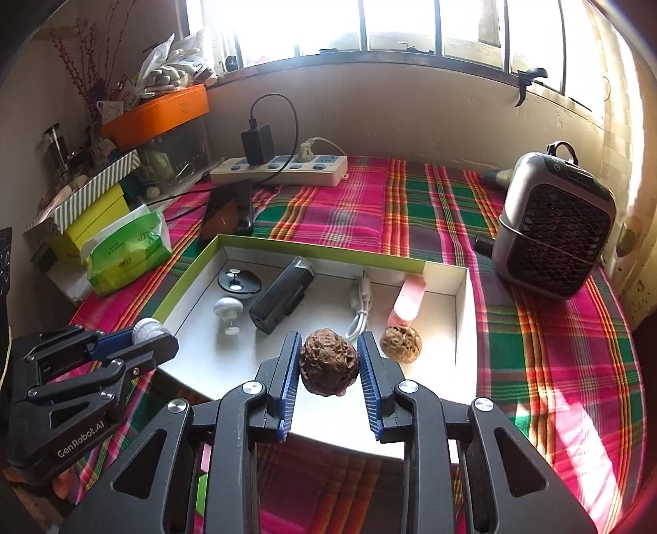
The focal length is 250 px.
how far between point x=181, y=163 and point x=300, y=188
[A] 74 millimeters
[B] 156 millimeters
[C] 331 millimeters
C
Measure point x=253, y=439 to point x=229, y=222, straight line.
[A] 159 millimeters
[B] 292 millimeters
B
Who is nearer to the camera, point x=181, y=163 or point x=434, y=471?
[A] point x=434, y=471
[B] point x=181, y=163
A
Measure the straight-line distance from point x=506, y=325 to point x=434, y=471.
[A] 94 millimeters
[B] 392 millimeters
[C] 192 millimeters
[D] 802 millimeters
C
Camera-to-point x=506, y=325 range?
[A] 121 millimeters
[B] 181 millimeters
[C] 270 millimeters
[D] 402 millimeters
B
